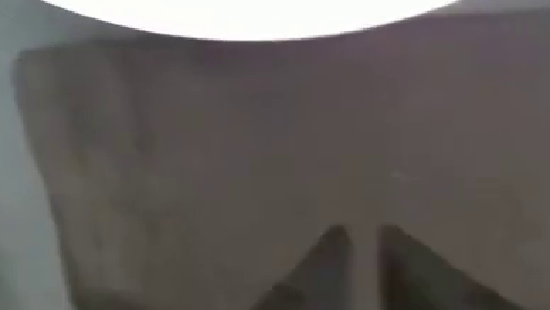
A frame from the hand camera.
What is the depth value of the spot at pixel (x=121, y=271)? about 16.8 centimetres
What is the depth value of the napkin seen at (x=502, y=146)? about 14.9 centimetres
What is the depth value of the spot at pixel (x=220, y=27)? about 10.8 centimetres
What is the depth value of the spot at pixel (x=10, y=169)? about 16.0 centimetres
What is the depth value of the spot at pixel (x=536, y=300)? about 16.4 centimetres
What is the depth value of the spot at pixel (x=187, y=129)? about 15.4 centimetres
